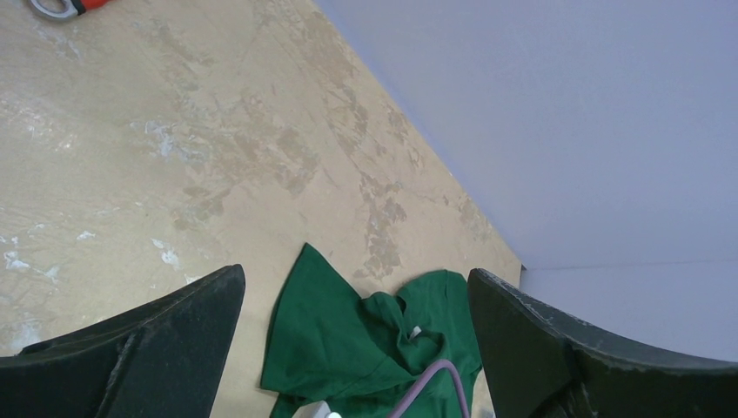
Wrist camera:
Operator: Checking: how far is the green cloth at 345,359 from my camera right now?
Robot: 45.0 cm, roughly.
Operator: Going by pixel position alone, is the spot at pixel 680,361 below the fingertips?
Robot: Yes.
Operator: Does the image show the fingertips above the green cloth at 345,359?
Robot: Yes.
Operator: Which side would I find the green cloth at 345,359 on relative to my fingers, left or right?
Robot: The answer is left.
